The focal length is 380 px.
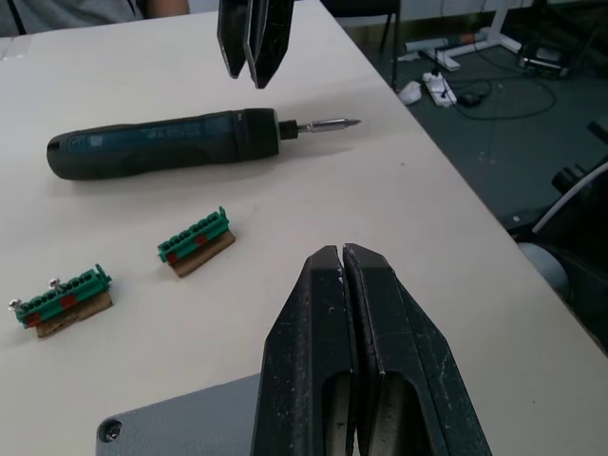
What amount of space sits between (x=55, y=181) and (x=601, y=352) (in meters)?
0.379

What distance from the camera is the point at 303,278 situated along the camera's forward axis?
7.9cm

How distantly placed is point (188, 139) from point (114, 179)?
0.072 metres

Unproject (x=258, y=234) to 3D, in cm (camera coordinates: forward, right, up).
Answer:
(25.4, -3.0, -0.5)

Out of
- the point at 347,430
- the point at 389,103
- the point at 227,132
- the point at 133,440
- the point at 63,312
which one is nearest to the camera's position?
the point at 347,430

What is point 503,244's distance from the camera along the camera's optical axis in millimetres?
246

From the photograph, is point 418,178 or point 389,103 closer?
point 418,178

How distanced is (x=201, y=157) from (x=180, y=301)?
115mm

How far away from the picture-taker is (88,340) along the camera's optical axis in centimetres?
20.8

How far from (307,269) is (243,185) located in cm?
21.5

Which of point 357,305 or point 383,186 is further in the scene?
point 383,186

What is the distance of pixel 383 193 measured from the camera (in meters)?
0.279

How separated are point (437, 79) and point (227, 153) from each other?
61.13 inches

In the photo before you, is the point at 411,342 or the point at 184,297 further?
the point at 184,297

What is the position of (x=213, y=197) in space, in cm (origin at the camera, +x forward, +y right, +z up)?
(27.8, -6.7, 2.2)

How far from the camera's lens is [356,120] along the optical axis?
331 millimetres

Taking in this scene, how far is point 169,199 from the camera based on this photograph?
27.6cm

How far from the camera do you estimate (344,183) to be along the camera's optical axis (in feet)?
0.938

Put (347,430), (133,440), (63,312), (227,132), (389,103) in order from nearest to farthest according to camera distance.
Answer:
(347,430) → (133,440) → (63,312) → (227,132) → (389,103)

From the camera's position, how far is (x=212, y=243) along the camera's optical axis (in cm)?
24.5

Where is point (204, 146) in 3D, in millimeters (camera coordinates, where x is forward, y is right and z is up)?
(276, -72, 59)

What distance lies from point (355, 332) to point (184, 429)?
0.306 feet

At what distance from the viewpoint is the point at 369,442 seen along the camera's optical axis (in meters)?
0.064
